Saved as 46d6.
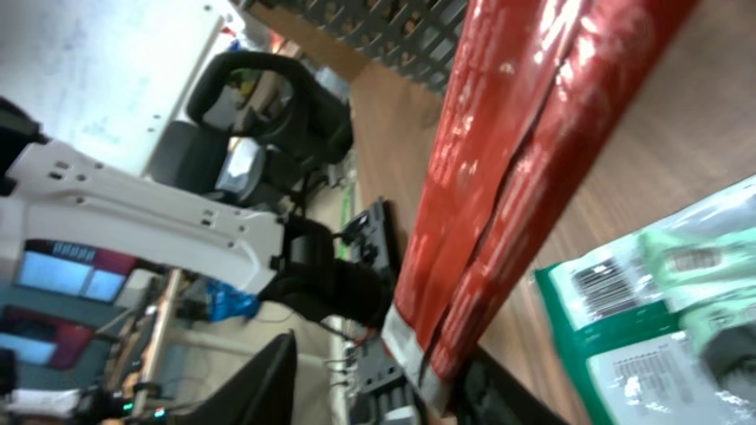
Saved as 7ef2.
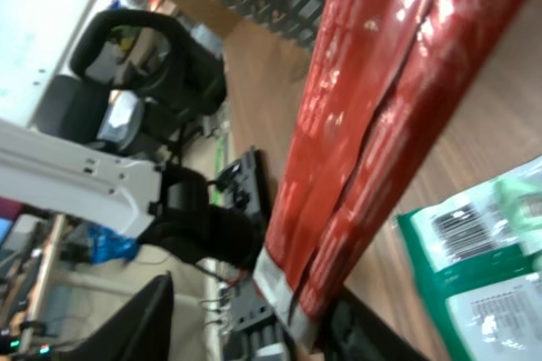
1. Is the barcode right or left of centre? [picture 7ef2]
right
